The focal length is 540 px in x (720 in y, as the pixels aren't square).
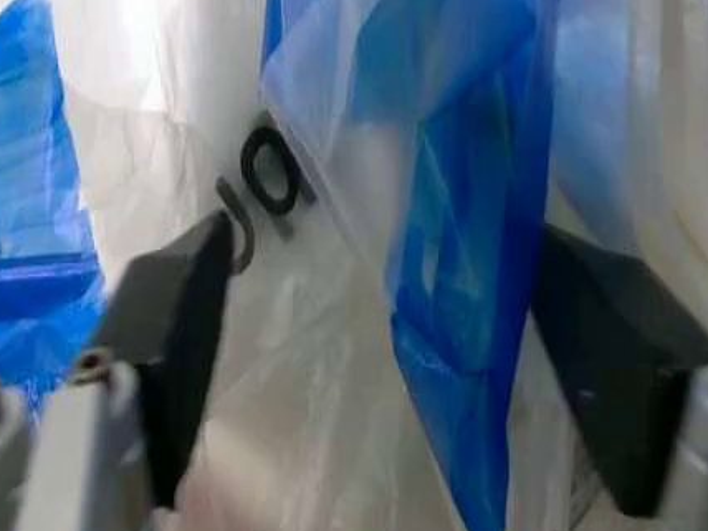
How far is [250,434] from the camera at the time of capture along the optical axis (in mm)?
275

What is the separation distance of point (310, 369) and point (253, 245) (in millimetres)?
55

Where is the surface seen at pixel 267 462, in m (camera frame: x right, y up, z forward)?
(-0.046, -0.076, 0.279)

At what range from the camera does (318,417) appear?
0.895 ft

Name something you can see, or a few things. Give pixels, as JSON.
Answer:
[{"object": "bag", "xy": [452, 86]}]

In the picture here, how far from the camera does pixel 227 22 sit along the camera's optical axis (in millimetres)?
219

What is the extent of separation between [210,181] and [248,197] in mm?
18

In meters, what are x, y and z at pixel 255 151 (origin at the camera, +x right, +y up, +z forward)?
(-0.044, 0.038, 0.232)

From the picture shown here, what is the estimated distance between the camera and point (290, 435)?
27.6 centimetres

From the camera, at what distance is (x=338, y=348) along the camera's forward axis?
0.865 ft

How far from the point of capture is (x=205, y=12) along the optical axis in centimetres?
21.9

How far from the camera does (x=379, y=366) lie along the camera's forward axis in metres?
0.266

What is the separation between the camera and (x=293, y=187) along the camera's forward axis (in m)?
0.233
